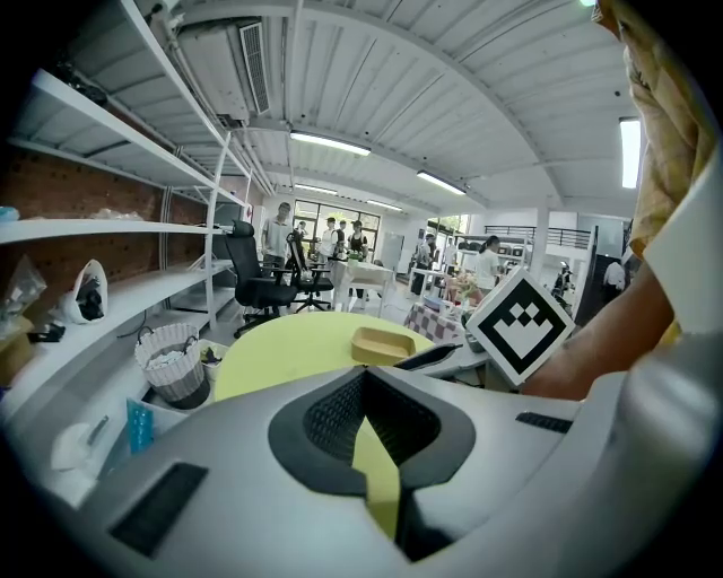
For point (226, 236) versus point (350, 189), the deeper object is point (350, 189).
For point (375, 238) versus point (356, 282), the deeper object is point (375, 238).
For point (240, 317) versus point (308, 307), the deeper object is point (308, 307).
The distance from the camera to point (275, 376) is 0.30 metres.
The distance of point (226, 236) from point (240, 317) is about 1.10 metres.
